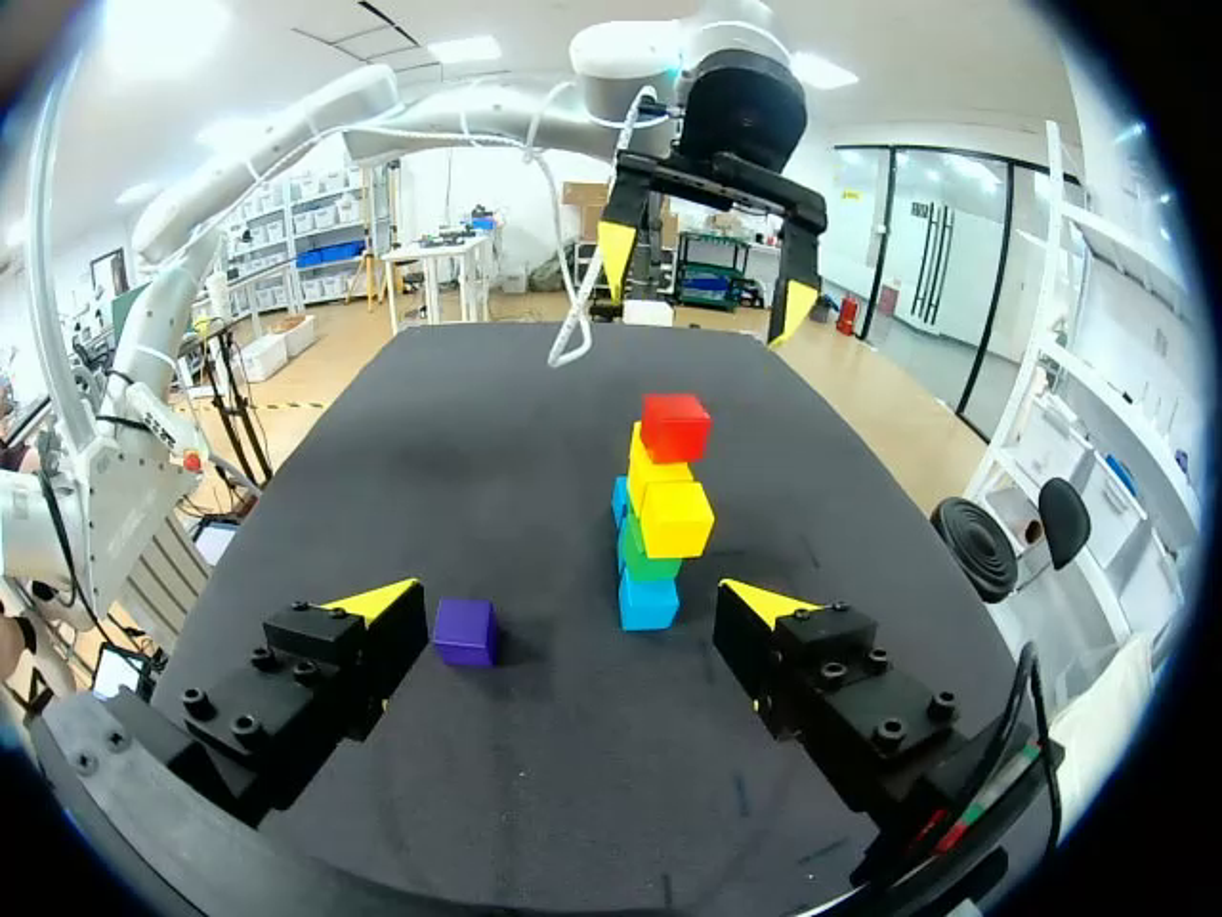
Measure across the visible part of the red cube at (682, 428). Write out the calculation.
Real span ≈ 3.7 cm
Edges: (642, 428), (709, 428)
Apparent span = 709 − 642 = 67 px
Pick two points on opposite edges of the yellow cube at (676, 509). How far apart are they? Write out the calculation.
Real span ≈ 3.9 cm
Edges: (676, 482), (676, 556)
Apparent span = 556 − 482 = 74 px
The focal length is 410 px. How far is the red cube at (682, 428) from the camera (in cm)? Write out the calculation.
Distance = focal length × real span / apparent span = 410 × 3.7 / 67 = 22.6 cm
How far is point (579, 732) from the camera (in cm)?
17.4
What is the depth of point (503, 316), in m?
3.251
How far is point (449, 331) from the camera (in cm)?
66.0
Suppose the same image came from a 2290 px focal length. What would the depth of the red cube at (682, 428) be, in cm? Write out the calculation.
Distance = focal length × real span / apparent span = 2290 × 3.7 / 67 = 126.5 cm
